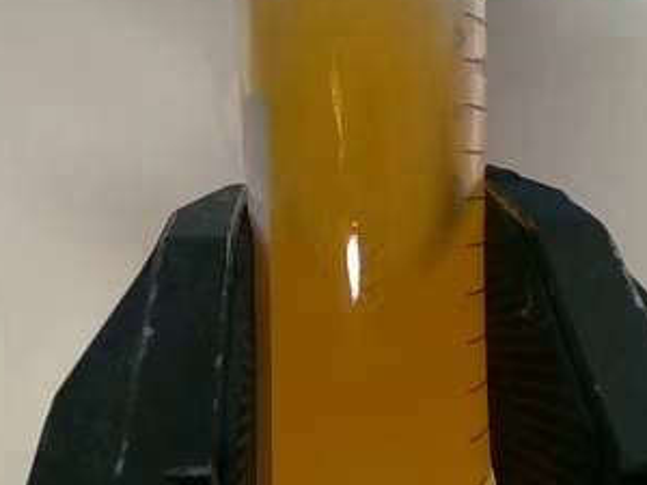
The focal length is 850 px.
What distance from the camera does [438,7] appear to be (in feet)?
0.263

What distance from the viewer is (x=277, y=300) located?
0.082 meters

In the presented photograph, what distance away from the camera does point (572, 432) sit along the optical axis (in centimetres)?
6.7

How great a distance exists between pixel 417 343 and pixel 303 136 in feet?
0.072

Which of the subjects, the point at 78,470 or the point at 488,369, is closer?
the point at 78,470

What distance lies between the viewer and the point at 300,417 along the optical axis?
0.269 feet

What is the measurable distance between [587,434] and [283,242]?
3.2 cm

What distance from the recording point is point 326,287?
0.263 feet

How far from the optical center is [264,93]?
8.2 centimetres

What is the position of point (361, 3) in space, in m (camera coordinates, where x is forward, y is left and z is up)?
(0.078, -0.003, 0.022)

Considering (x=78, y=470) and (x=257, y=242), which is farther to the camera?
(x=257, y=242)

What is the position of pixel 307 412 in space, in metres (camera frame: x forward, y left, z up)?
(0.082, 0.002, -0.016)

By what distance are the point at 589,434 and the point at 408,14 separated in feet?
0.130

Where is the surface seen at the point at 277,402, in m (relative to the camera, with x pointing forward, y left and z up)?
(0.083, 0.005, -0.015)

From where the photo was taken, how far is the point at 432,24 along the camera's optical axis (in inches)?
3.15

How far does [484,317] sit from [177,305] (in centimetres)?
3.1

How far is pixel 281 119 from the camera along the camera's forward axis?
3.20 inches

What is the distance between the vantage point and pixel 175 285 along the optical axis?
2.85 inches

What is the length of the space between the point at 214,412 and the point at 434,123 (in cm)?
3.4
